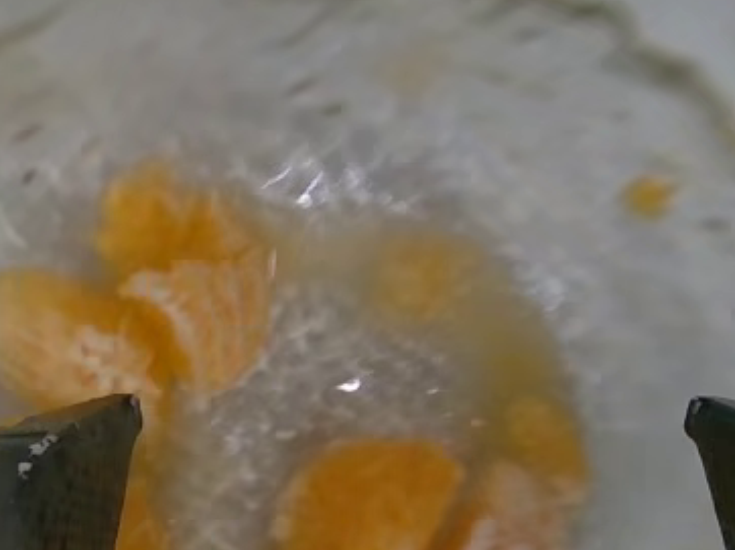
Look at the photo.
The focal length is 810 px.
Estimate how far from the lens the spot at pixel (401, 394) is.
~16.0 centimetres
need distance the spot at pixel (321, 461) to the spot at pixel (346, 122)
~6.5 centimetres
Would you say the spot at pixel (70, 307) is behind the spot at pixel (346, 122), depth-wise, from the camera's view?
no
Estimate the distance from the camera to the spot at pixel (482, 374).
~16.3 centimetres
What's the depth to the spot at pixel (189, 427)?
~14.6 centimetres
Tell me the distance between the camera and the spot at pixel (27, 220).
~13.9 centimetres
